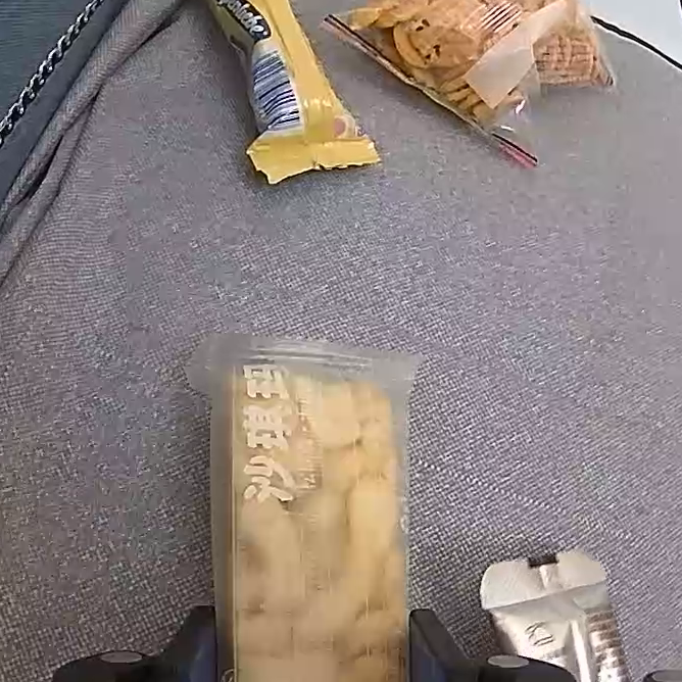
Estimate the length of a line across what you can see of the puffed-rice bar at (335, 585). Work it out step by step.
Physical size ≈ 3.8 cm
Opposite edges: (215, 588), (407, 584)
Size in the image = sqrt((407 - 215)^2 + (588 - 584)^2) = 192 px
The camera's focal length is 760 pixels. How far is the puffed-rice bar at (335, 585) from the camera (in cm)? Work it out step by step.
Depth = focal length * physical size / size in the image = 760 * 3.8 / 192 = 15.0 cm
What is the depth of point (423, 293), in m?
0.219
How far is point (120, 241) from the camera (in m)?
0.203
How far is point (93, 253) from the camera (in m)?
0.199
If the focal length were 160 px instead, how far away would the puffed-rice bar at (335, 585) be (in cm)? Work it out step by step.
Depth = focal length * physical size / size in the image = 160 * 3.8 / 192 = 3.2 cm
